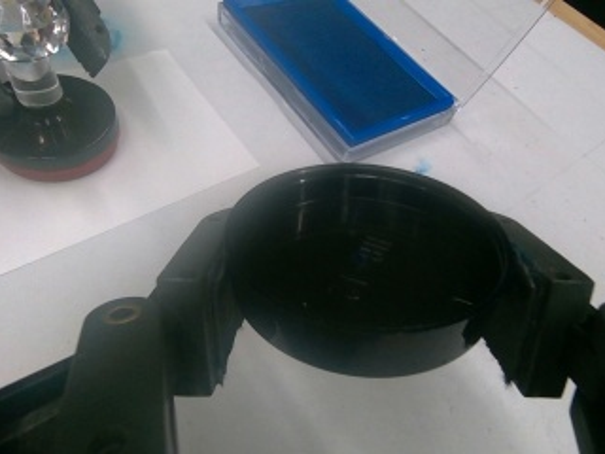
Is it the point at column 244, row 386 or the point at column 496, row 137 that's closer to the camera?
The point at column 244, row 386
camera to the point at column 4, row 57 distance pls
About 145 mm
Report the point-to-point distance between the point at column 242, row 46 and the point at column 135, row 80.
About 68 mm
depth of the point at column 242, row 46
About 252 mm
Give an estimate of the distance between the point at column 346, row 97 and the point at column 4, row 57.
About 151 mm
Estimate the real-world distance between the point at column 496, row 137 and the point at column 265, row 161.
About 151 mm
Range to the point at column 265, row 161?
About 209 mm
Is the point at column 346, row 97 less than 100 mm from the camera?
No
